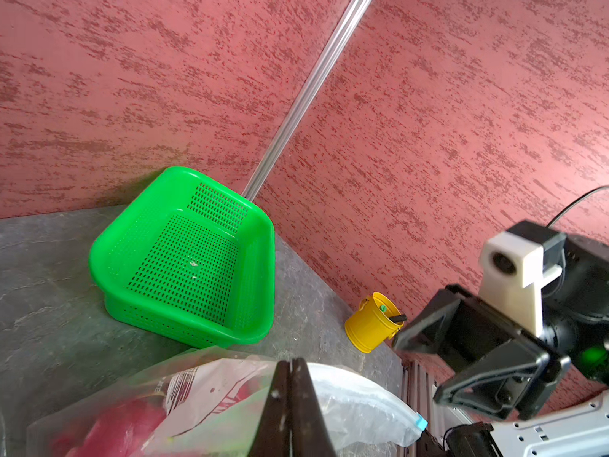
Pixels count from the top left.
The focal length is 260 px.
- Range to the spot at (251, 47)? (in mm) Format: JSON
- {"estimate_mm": 514}
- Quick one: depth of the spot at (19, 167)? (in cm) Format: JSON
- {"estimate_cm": 33.7}
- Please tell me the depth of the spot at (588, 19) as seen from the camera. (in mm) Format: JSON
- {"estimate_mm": 549}
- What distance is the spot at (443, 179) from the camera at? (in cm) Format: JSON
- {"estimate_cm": 69.0}
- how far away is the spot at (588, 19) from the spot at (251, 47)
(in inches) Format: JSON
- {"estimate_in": 27.1}
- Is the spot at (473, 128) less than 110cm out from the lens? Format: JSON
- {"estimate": true}
